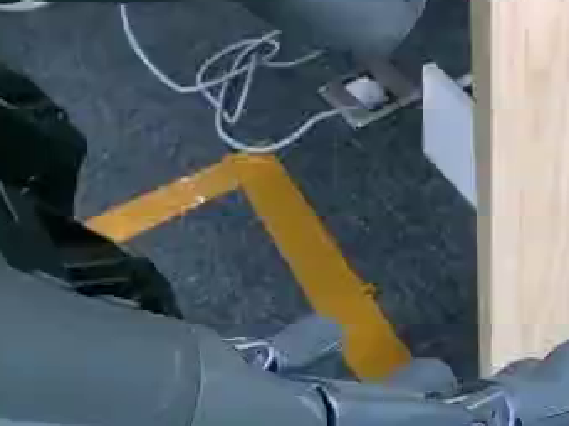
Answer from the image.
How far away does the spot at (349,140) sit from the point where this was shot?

98.6 centimeters

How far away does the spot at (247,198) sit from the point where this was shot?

94.6 centimeters

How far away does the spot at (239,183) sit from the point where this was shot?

96.5 centimeters

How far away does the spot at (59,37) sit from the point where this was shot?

124.2 centimeters

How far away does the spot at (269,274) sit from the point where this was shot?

86.5 centimeters

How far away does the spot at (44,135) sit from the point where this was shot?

46.0 centimeters

